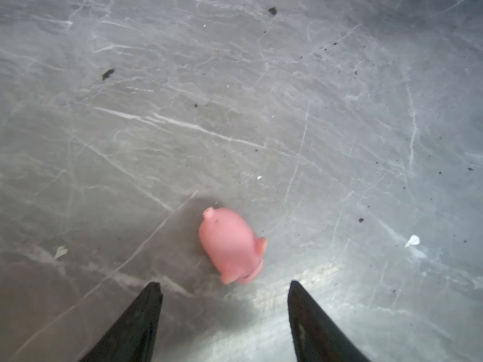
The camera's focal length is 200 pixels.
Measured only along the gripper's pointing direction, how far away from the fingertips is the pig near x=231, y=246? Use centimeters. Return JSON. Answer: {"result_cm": 2.5}
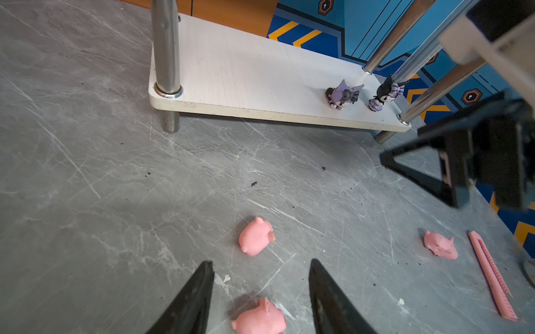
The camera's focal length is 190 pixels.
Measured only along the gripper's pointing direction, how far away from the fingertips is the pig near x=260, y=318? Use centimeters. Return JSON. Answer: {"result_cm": 3.3}
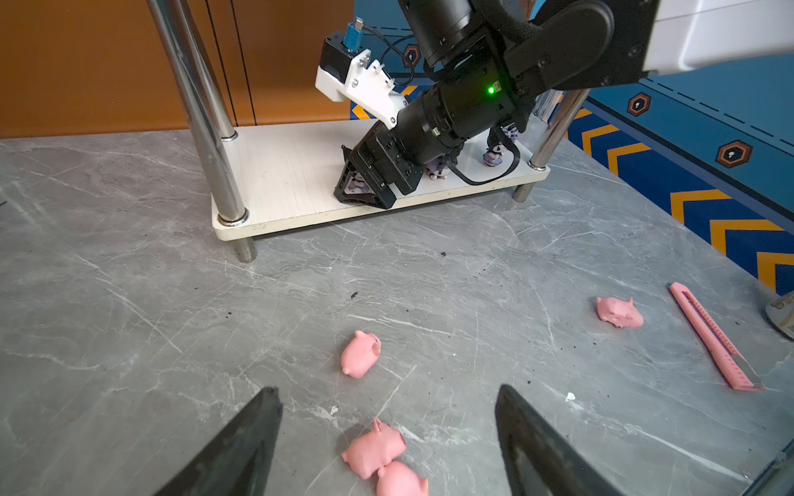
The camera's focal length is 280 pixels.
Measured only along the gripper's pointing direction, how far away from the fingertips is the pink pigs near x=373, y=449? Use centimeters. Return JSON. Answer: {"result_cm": 6.7}
